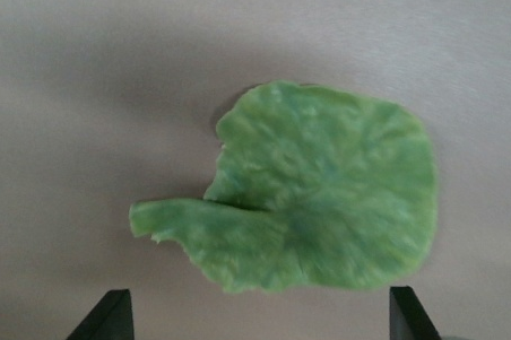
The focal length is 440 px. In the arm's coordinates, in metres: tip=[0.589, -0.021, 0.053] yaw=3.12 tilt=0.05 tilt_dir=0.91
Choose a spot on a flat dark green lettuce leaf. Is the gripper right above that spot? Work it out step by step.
Flat dark green lettuce leaf: at (305, 192)
Going straight down, the gripper lands at: (270, 241)
Error right in the image ~ 0.017 m
Error up in the image ~ 0.023 m
Image right, in the arm's axes = (cos(yaw), sin(yaw)) = (cos(3.12), sin(3.12)) = (-1.000, 0.022)
Image up, in the arm's axes = (-sin(yaw), cos(yaw)) = (-0.022, -1.000)
Move = error right * image right + error up * image up = 0.017 * (-1.000, 0.022) + 0.023 * (-0.022, -1.000) = (-0.018, -0.023) m
Target = tip + move = (0.589, -0.021) + (-0.018, -0.023) = (0.571, -0.044) m
Distance to move = sqrt((-0.018)**2 + (-0.023)**2) = 0.029 m
Lined up (within 0.02 m)? 0.029 >= 0.02, so no
